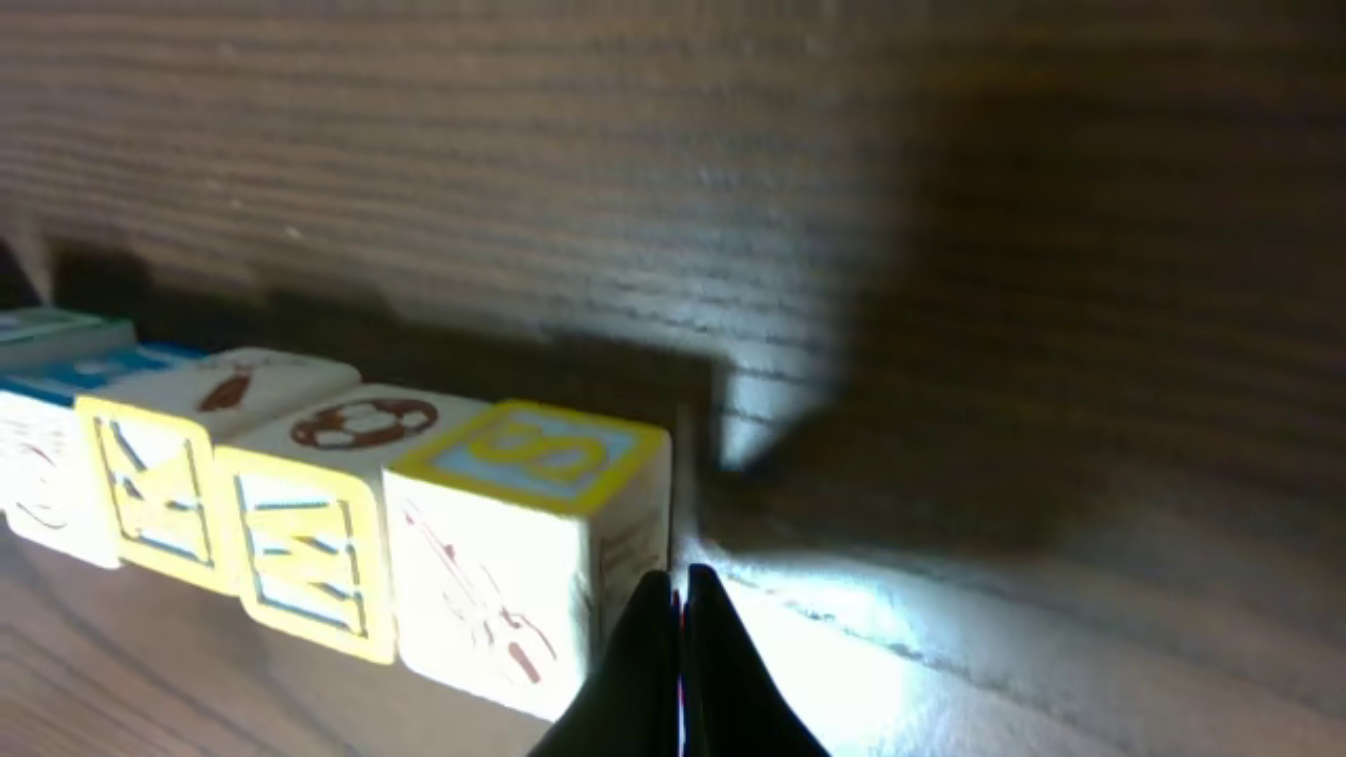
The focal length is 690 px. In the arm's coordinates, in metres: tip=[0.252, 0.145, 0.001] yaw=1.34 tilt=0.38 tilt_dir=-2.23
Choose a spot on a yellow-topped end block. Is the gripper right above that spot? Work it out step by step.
Yellow-topped end block: pixel (535, 474)
Going straight down, the gripper lands at: (698, 571)
Error right in the image ≈ -0.015 m
Error up in the image ≈ 0.024 m
Image right, in the arm's axes = (cos(yaw), sin(yaw)) = (cos(1.34), sin(1.34)) = (0.229, 0.973)
Image up, in the arm's axes = (-sin(yaw), cos(yaw)) = (-0.973, 0.229)
Move = error right * image right + error up * image up = -0.015 * (0.229, 0.973) + 0.024 * (-0.973, 0.229) = (-0.027, -0.009) m
New position = tip + move = (0.252, 0.145) + (-0.027, -0.009) = (0.225, 0.136) m
Distance to move = sqrt((-0.027)^2 + (-0.009)^2) = 0.028 m
Lined up (within 0.02 m)? 0.028 >= 0.02, so no
